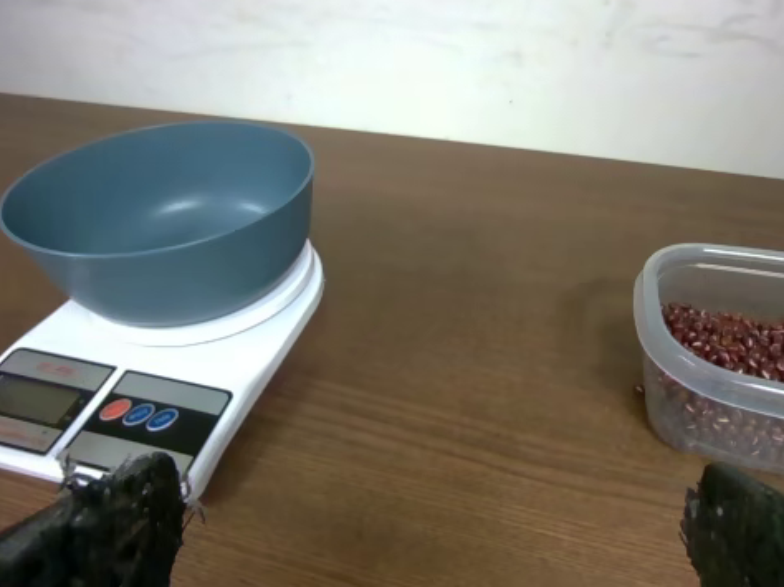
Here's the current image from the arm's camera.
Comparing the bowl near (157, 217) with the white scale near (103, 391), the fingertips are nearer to the white scale.
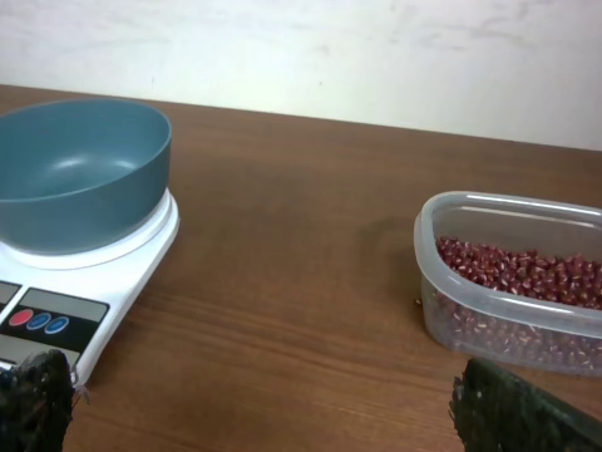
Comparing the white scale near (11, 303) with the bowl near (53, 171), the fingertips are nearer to the white scale.
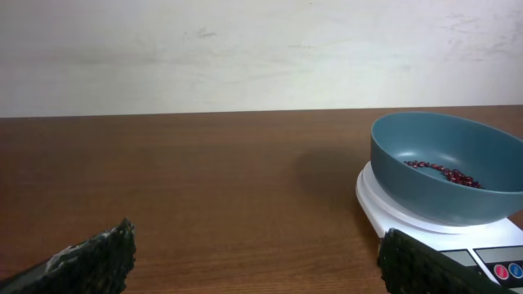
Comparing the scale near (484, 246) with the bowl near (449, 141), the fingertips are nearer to the scale.
